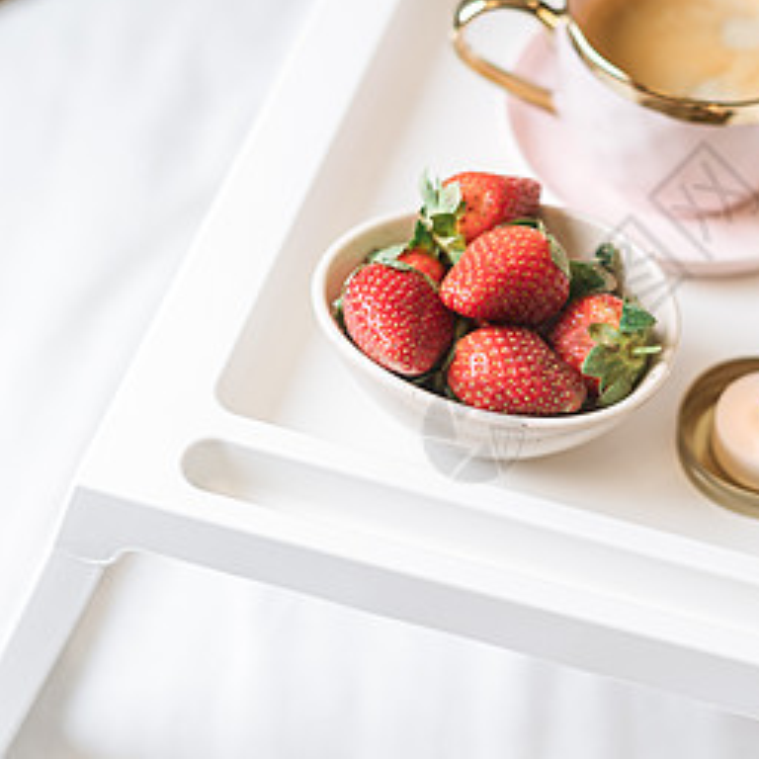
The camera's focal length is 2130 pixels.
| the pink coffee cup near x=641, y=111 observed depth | 696 mm |
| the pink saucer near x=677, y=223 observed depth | 731 mm |
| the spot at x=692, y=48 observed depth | 736 mm |
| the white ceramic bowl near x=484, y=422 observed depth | 622 mm |
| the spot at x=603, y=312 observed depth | 633 mm |
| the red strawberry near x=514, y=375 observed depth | 618 mm |
